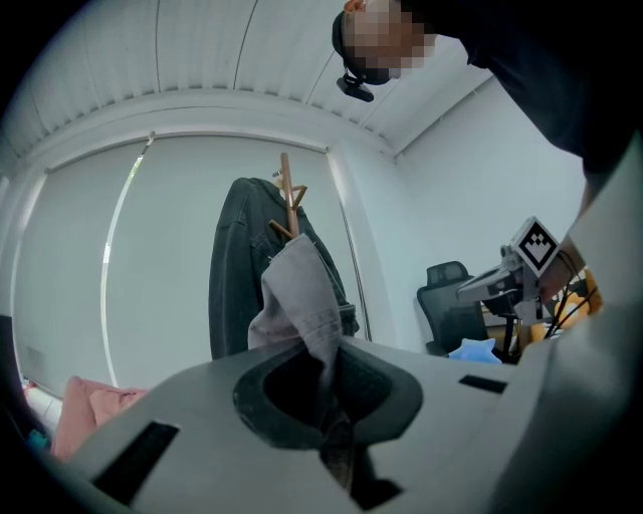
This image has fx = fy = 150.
<question>How far back from the lens is the coat stand located at (288, 197)?</question>
<answer>roughly 53.8 cm</answer>
<question>How far back from the lens is the surface at (230, 340)?</question>
<answer>roughly 20.0 cm</answer>
<question>How far back from the lens is the black jacket located at (242, 271)?</question>
<answer>roughly 24.8 cm</answer>
<question>How far back from the lens is the surface at (272, 126)?</question>
<answer>roughly 120.4 cm</answer>
